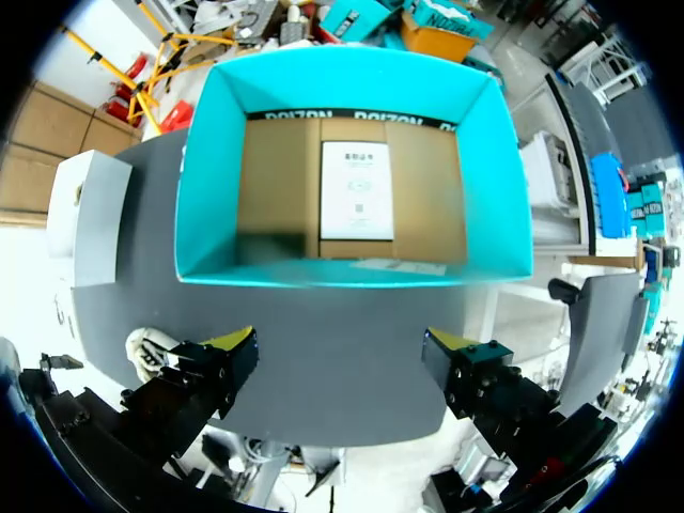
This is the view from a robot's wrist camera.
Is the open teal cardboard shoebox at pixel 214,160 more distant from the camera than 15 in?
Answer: No.
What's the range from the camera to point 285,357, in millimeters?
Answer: 349 mm.
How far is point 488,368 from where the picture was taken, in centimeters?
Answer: 6.0 cm.
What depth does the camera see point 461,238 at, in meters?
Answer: 0.345 m.
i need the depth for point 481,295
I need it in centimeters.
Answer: 35.4 cm.
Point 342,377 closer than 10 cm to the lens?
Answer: No.
